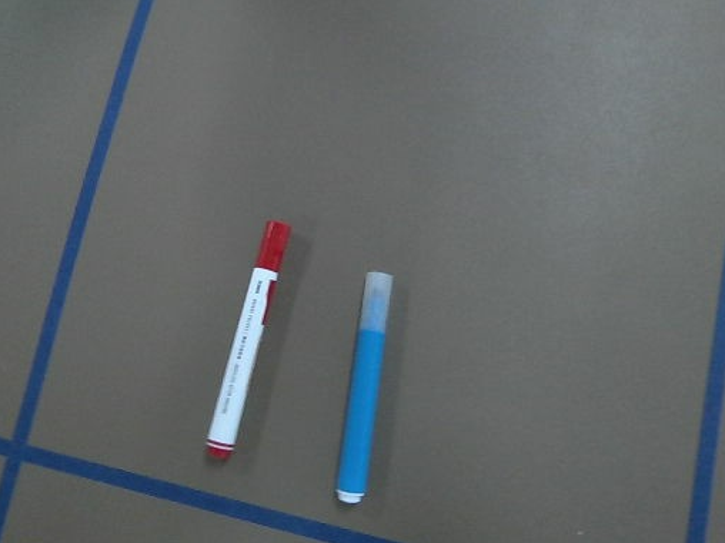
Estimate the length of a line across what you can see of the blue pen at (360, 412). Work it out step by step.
Physical size ≈ 13.3 cm
Edges: (349, 503), (379, 272)
Size in the image = √((379 - 349)² + (503 - 272)²) = 233 px
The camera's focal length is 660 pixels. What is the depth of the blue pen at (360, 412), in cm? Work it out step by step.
Distance from the camera = focal length × physical size / size in the image = 660 × 13.3 / 233 = 37.7 cm
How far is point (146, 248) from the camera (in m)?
0.418
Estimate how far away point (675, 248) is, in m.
0.392
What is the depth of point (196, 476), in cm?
38.9
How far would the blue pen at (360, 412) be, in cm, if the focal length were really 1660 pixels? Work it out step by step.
Distance from the camera = focal length × physical size / size in the image = 1660 × 13.3 / 233 = 94.8 cm
